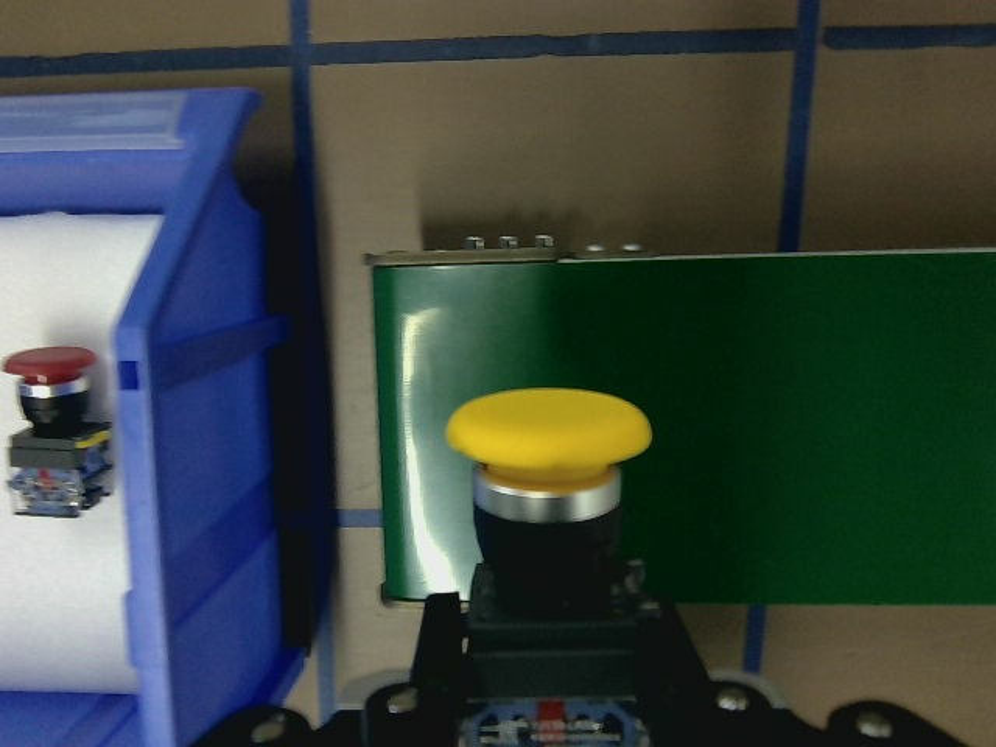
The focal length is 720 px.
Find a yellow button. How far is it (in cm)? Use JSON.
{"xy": [534, 436], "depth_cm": 13.7}
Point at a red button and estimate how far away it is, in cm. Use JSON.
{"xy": [42, 364], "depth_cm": 32.5}
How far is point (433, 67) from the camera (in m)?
0.348
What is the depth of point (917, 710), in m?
0.398
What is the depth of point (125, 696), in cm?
39.2
